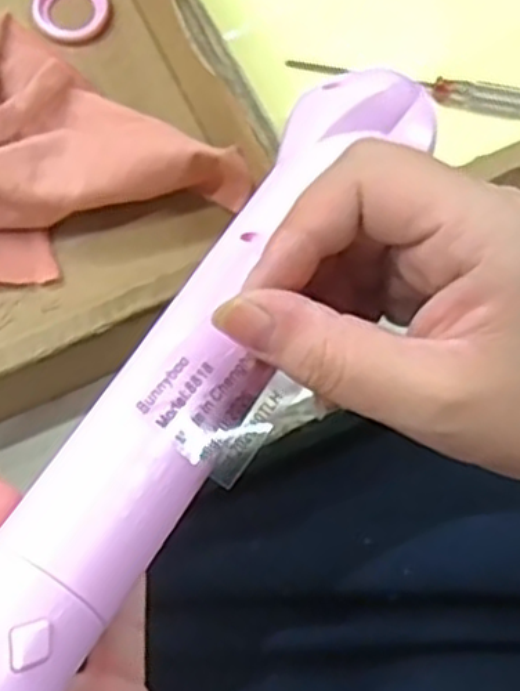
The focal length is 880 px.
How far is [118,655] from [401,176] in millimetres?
150

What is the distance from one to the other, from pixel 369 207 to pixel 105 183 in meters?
0.201

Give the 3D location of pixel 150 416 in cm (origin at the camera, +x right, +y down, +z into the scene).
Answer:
(-2.8, 1.8, 22.6)

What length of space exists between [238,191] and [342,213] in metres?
0.199

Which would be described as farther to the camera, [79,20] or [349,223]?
[79,20]

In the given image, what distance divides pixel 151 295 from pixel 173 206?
8.1 centimetres

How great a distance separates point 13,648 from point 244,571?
0.298 meters

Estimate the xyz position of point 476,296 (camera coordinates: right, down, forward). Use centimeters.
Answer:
(5.1, -1.1, 21.9)

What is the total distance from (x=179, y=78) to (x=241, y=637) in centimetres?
29.5

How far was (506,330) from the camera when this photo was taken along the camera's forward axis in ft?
0.719

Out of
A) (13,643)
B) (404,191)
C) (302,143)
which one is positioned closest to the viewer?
(13,643)

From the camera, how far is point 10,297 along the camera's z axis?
0.402 meters

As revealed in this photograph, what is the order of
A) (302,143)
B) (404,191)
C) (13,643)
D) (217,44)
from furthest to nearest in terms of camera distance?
1. (217,44)
2. (302,143)
3. (404,191)
4. (13,643)

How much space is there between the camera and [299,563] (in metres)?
0.482

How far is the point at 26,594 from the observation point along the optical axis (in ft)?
0.649

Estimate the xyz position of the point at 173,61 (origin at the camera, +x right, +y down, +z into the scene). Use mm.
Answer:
(-44, -138, 453)

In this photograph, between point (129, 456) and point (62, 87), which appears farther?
point (62, 87)

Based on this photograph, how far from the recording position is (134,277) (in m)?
0.415

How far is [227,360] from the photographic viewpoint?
0.772 ft

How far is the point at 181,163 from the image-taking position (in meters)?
0.395

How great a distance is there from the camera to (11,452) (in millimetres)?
387

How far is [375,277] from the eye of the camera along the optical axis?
0.256 m

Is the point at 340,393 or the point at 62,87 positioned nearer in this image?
the point at 340,393
